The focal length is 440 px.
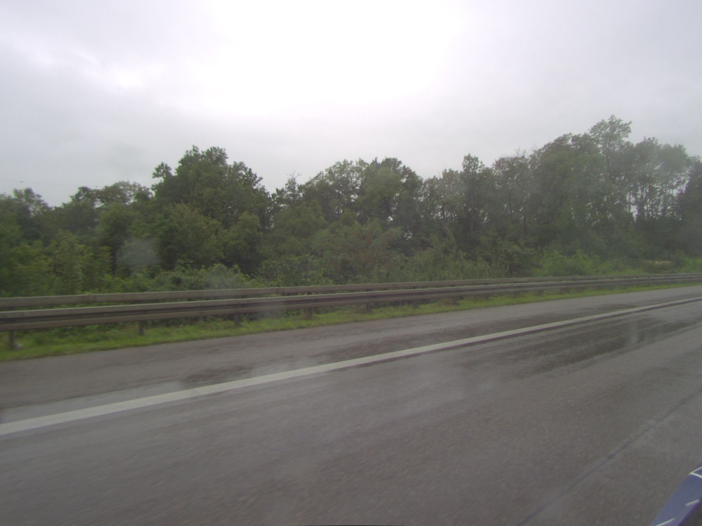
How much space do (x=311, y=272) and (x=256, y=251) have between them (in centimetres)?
3786

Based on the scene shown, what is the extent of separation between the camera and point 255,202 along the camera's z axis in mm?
64639

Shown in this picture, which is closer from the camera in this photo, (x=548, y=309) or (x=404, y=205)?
(x=548, y=309)

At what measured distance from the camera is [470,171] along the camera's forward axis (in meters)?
75.5

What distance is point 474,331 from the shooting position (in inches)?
364

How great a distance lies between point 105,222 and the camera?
6944 centimetres

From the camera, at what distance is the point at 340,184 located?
78786 mm

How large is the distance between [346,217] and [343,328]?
38.7m

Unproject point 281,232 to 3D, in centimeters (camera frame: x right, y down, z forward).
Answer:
(-838, -359, 5277)

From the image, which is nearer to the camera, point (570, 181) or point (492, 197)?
point (570, 181)

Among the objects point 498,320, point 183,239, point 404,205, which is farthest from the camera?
point 404,205

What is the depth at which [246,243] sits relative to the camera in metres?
51.9

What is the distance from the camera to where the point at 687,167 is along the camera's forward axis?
76.3m

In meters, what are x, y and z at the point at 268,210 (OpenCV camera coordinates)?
(-14.50, -8.89, 76.13)

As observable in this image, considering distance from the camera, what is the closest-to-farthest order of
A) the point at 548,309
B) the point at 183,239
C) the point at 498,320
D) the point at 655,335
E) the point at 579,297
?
the point at 655,335
the point at 498,320
the point at 548,309
the point at 579,297
the point at 183,239

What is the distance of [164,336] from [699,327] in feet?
38.3

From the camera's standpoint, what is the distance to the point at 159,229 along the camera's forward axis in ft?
141

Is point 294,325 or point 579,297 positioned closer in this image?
point 294,325

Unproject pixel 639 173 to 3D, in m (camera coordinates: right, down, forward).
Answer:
(50.47, -15.06, 75.77)

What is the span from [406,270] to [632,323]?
32.0 ft

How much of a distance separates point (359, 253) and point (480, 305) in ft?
23.0

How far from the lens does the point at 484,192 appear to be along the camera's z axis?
244 ft

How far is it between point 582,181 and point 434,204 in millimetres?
21453
